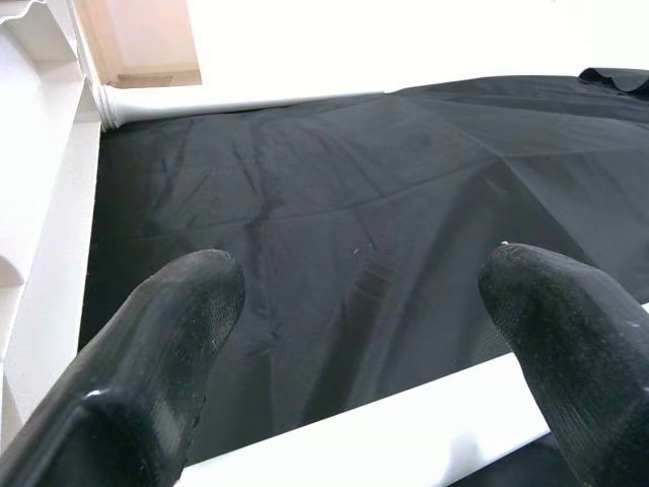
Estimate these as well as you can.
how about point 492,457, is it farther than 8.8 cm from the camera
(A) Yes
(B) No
(A)
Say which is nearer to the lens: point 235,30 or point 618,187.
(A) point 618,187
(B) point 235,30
(A)
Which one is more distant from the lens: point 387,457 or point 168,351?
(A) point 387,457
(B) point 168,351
(A)
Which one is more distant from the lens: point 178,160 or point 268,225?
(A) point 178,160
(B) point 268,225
(A)
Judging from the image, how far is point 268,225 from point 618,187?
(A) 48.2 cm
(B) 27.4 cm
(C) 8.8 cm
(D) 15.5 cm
(B)
